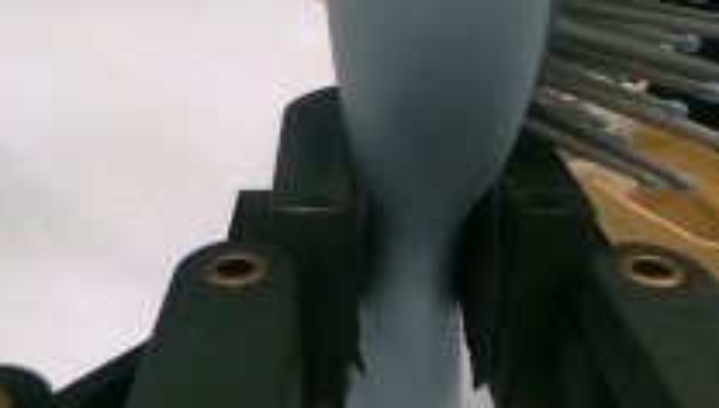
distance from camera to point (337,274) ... 7.7 centimetres
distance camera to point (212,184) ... 31.9 centimetres
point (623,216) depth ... 20.3 centimetres
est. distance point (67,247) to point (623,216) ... 18.9 centimetres
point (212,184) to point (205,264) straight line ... 25.1 centimetres
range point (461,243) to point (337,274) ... 1.8 centimetres
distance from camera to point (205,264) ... 7.3 centimetres
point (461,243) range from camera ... 8.8 centimetres
